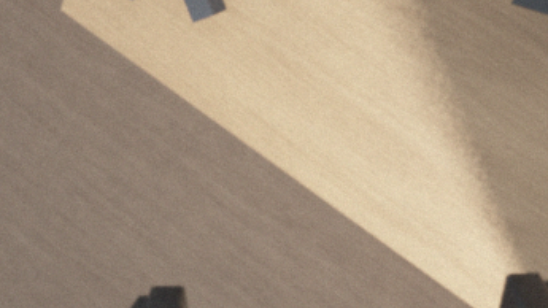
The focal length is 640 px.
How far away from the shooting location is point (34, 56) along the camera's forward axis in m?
1.716

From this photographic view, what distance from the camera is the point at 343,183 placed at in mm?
534

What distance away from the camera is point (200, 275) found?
70.52 inches

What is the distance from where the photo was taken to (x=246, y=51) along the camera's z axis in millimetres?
523

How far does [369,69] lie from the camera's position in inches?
19.06

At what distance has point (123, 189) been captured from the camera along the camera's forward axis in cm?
178.1

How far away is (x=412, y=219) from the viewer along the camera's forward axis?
20.49 inches
